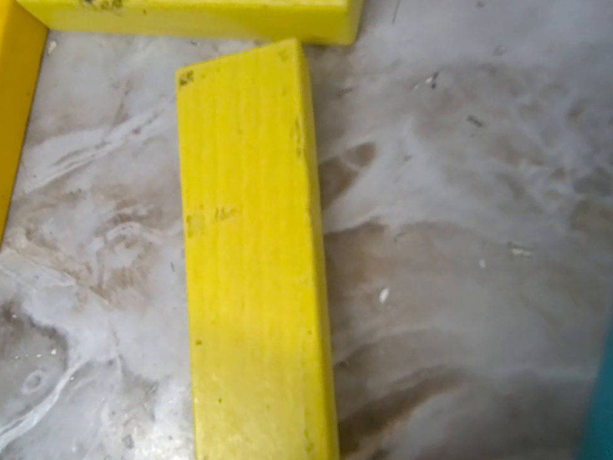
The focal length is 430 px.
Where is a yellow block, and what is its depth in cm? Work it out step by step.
Position in the image: (251, 202)
Endpoints: (187, 281), (324, 273)
Span in the image = √((324 - 187)² + (281 - 273)²) = 137 px
Real span ≈ 2.9 cm
Distance = focal length · real span / span in the image = 430 · 2.9 / 137 = 9.1 cm
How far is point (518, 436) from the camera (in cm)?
8.5
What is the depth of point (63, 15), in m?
0.115
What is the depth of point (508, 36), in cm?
8.9
